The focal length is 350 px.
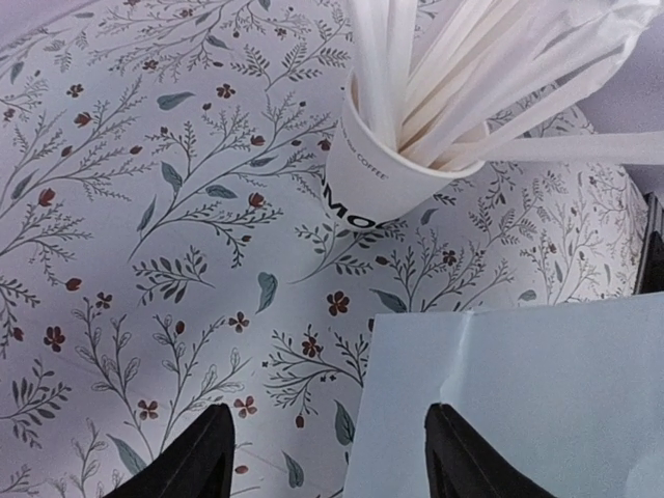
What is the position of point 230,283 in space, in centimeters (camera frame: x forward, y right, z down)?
(22.5, -6.4, 2.6)

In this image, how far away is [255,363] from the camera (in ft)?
0.697

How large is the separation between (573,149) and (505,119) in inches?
12.10

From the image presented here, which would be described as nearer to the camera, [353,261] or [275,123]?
[353,261]

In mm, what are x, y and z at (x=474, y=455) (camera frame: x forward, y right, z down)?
(63, 32, 46)

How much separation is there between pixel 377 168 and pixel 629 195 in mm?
530

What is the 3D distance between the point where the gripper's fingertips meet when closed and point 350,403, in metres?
0.137

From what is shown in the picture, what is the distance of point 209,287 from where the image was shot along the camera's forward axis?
0.724ft

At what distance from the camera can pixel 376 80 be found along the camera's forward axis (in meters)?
0.128

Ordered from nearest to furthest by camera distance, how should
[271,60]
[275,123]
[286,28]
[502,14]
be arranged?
[502,14]
[275,123]
[271,60]
[286,28]

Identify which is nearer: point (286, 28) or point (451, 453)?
point (451, 453)

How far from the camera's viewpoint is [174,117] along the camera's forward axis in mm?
256

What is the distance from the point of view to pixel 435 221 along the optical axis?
0.288m

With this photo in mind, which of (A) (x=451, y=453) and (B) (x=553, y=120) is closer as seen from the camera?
(A) (x=451, y=453)

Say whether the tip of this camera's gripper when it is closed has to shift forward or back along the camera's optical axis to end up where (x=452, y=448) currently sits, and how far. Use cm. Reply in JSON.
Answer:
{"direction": "back", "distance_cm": 2.2}

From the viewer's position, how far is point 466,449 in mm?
66

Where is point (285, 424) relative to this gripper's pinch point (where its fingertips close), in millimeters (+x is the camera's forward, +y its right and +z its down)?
(110, -28, 63)

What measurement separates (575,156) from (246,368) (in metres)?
0.210

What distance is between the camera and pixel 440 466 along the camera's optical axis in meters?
0.081

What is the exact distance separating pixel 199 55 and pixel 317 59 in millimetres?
116

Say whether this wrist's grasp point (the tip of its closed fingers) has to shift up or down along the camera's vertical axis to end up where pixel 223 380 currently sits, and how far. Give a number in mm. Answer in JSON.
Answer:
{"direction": "down", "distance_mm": 33}

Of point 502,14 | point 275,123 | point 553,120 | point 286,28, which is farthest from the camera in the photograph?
point 553,120

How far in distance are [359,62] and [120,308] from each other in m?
0.198

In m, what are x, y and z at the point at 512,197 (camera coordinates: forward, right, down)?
(0.328, 0.187, -0.048)

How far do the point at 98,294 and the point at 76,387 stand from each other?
0.210ft

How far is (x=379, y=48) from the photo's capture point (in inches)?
4.49

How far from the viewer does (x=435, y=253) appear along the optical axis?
0.277 m
